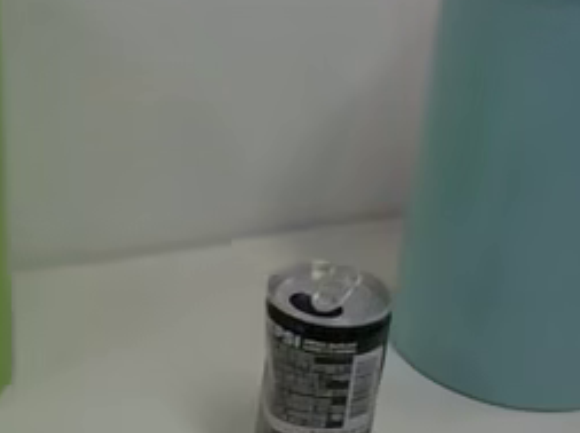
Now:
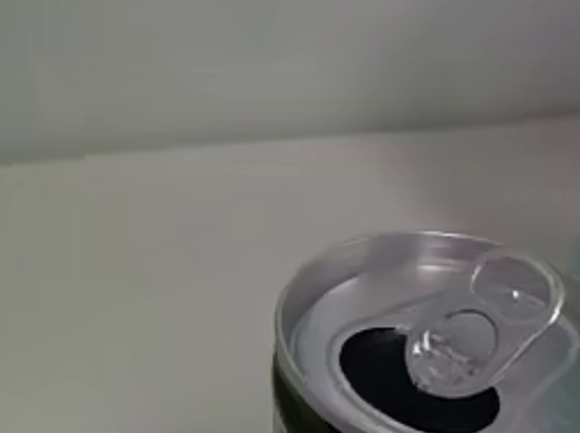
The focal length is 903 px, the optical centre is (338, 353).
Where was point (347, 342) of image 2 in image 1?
[291, 296]
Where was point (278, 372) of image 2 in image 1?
[270, 305]
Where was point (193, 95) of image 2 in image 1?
[165, 219]
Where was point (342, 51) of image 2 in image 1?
[251, 188]
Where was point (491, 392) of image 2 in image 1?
[339, 307]
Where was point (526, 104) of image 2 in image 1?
[365, 211]
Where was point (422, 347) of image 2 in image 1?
[316, 296]
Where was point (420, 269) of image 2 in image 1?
[313, 274]
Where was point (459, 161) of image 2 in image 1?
[327, 248]
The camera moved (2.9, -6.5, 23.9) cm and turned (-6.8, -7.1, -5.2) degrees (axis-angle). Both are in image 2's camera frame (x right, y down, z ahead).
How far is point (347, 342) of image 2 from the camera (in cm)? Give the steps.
In image 1: (291, 296)
Lens distortion: small
Without the rotation = (291, 296) rotated by (6.8, 7.1, 5.2) degrees = (414, 188)
Shift in y = 188 - 342 = -154 px
Pixels from centre = 188 - 353 = -165 px
Depth = (focal length * move down - pixels from centre * move ahead) / shift = (903 * (-6.5) - (-165) * 23.9) / (-154) = (-5869.5 - (-3943.5)) / (-154) = -1926 / (-154) = 12.5 cm
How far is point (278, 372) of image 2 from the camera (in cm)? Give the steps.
In image 1: (270, 305)
Lens distortion: small
Without the rotation = (270, 305) rotated by (6.8, 7.1, 5.2) degrees = (391, 196)
Shift in y = 196 - 372 = -176 px
Pixels from centre = 196 - 353 = -157 px
Depth = (focal length * move down - pixels from centre * move ahead) / shift = (903 * (-6.5) - (-157) * 23.9) / (-176) = (-5869.5 - (-3752.3)) / (-176) = -2117.2 / (-176) = 12.0 cm
